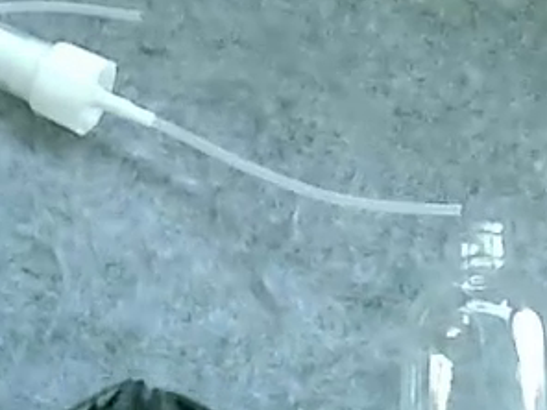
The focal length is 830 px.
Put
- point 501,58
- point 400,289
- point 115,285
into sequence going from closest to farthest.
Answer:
point 115,285
point 400,289
point 501,58

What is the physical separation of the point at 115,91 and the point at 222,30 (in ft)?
0.144

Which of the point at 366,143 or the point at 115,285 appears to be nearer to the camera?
the point at 115,285

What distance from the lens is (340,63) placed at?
0.283 metres

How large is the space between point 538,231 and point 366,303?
0.066 metres

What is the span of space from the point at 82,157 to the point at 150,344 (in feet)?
0.197

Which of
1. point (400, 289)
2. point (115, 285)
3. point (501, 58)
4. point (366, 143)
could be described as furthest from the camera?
point (501, 58)

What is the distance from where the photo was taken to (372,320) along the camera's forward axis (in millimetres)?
244

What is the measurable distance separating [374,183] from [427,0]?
8.0cm

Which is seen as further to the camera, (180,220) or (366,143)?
(366,143)

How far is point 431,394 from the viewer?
23.9cm

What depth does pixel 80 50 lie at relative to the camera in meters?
0.237

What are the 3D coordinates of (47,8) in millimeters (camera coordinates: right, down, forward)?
(-72, -62, 263)

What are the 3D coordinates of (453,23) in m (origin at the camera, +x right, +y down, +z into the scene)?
(0.063, -0.064, 0.303)

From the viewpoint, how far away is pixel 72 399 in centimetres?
21.1

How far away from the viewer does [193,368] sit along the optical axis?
0.223 metres

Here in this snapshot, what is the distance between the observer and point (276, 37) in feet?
0.921

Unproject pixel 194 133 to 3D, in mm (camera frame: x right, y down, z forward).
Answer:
(-24, -22, 256)

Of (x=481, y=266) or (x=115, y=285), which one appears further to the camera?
(x=481, y=266)

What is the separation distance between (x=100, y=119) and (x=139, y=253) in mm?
45

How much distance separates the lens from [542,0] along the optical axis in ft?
1.042

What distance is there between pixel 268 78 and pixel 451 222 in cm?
7.4

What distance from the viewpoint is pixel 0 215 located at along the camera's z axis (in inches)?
8.99
